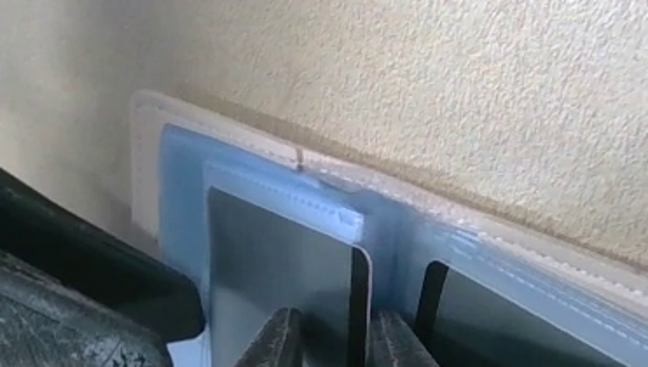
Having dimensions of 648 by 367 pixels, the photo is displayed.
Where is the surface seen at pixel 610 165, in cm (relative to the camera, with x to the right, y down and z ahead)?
(4.4, -0.3, 11.5)

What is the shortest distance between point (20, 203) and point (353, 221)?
0.078m

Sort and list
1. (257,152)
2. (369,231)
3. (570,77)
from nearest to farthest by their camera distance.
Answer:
(570,77)
(369,231)
(257,152)

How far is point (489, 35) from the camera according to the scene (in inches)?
4.97

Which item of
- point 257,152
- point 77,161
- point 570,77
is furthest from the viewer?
point 77,161

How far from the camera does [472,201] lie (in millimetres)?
134

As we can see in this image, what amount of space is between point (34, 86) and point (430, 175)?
0.151m

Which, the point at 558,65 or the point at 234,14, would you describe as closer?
the point at 558,65

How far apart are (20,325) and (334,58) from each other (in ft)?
0.252

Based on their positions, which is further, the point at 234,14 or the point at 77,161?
the point at 77,161

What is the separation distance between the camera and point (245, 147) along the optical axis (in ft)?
0.561

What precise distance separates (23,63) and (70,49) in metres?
0.030

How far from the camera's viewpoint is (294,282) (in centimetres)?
15.3

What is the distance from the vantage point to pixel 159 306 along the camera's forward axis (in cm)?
17.2

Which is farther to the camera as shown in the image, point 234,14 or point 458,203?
point 234,14

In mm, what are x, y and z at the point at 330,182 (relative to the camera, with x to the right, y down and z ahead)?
(2, 0, 154)

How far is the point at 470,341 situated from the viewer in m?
0.130

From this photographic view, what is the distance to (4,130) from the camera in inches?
10.21

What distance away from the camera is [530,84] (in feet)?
0.402

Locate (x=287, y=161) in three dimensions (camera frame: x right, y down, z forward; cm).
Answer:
(-0.8, -0.4, 16.3)

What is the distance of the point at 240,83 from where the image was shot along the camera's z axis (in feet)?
0.563

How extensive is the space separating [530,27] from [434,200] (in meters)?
0.035

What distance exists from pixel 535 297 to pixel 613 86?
3.5 cm
